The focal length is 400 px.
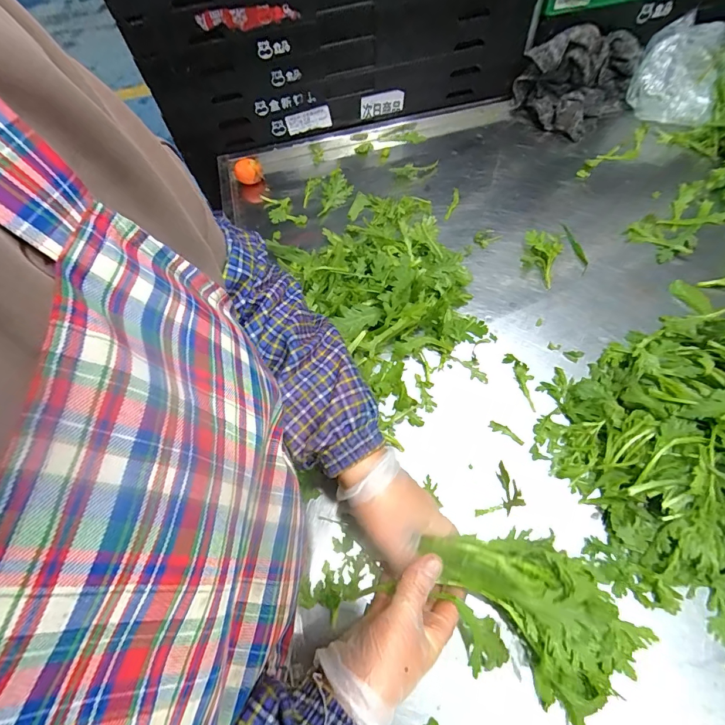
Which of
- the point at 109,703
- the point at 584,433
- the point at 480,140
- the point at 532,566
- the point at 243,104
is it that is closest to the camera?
the point at 109,703

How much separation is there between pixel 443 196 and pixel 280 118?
0.299m

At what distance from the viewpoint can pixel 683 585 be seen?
1.193ft

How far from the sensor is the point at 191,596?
0.158 m

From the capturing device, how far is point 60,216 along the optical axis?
6.11 inches

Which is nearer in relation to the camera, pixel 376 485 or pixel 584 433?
pixel 376 485

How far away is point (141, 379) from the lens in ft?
0.511

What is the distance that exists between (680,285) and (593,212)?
15.8 centimetres

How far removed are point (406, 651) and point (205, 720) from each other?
14.5 centimetres

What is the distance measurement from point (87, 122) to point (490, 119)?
73.2 centimetres

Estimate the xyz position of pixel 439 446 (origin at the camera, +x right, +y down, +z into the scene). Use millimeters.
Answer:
(86, 94, 444)

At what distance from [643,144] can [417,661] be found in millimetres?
817

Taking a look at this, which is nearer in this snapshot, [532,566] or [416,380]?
[532,566]

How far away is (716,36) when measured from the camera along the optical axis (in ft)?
2.123

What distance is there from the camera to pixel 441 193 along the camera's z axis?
0.633m

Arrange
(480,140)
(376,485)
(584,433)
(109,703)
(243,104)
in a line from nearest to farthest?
(109,703)
(376,485)
(584,433)
(243,104)
(480,140)

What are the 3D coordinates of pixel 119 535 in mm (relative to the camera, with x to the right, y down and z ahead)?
(-84, 60, 137)

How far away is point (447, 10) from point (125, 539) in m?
0.757

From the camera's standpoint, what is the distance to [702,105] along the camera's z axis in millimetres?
620

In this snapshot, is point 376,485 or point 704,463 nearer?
point 376,485

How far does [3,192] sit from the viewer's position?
141 millimetres

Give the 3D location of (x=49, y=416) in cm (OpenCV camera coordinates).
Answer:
(-10.1, 1.7, 12.8)

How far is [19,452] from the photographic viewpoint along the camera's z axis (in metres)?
0.118
